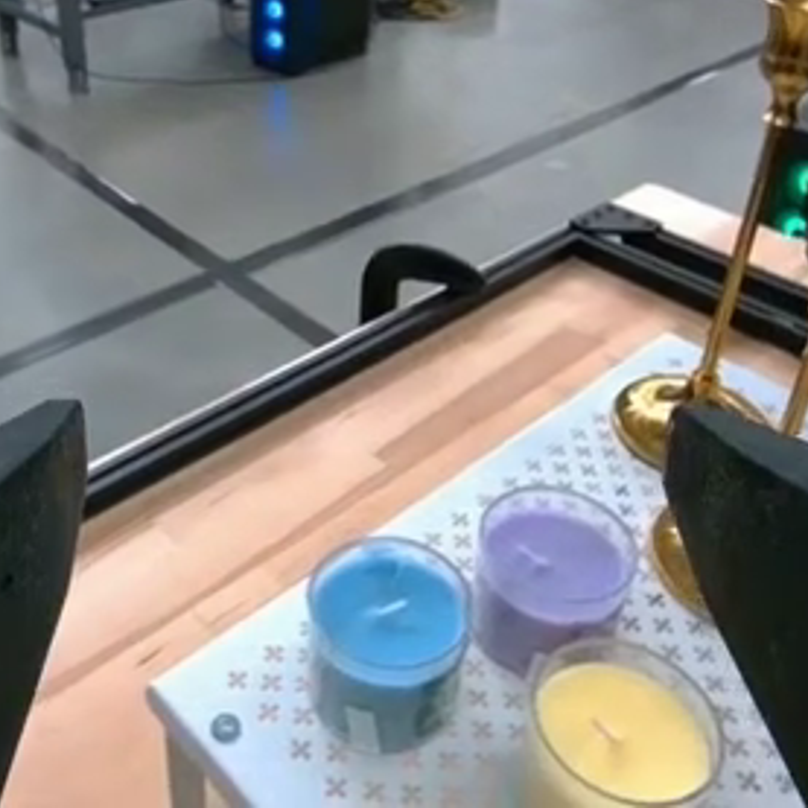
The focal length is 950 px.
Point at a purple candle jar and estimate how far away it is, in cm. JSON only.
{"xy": [555, 564], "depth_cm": 30.8}
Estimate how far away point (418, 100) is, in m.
3.605
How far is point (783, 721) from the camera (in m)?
0.085
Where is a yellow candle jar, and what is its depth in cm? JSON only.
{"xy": [619, 724], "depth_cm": 25.7}
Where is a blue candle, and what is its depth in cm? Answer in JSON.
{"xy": [386, 593], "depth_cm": 30.0}
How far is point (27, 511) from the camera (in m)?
0.089
